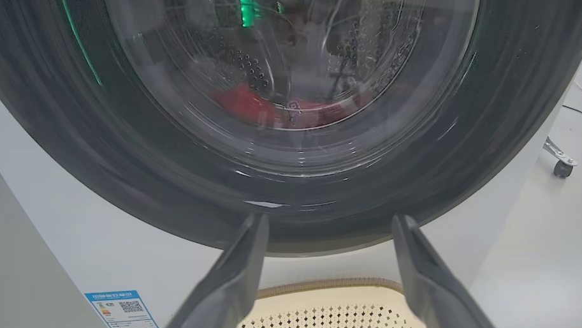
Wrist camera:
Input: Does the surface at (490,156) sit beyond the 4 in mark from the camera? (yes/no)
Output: yes
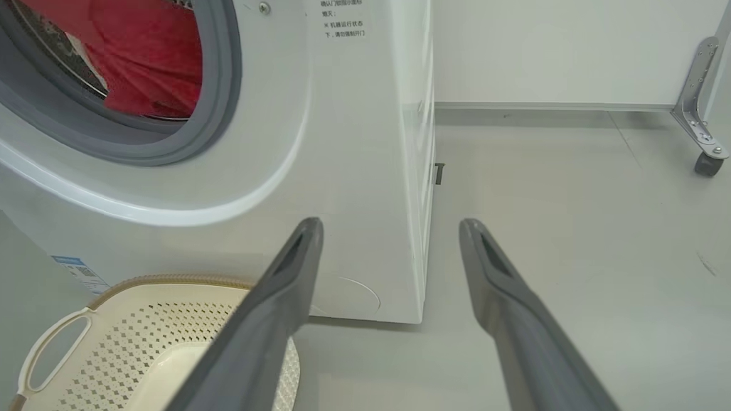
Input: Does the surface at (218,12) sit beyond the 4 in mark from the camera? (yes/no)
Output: yes
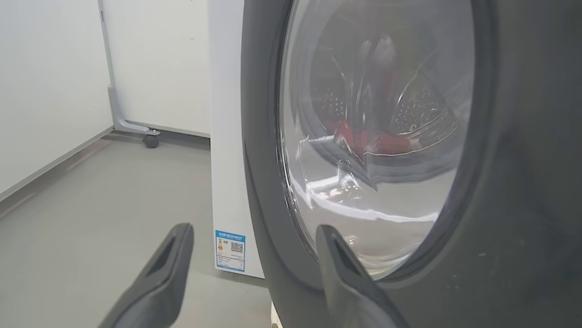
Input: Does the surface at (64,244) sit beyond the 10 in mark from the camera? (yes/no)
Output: yes
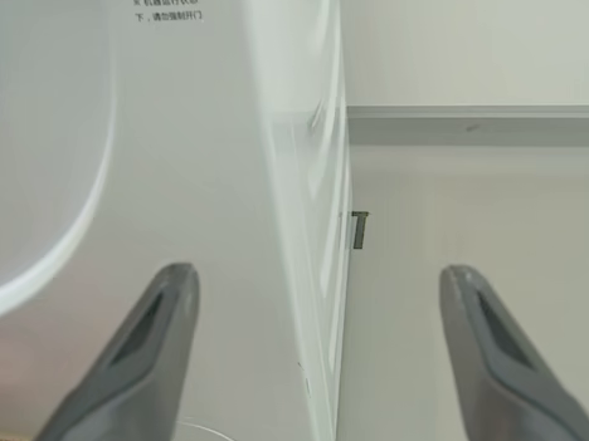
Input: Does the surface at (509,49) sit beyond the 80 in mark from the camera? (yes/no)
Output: no
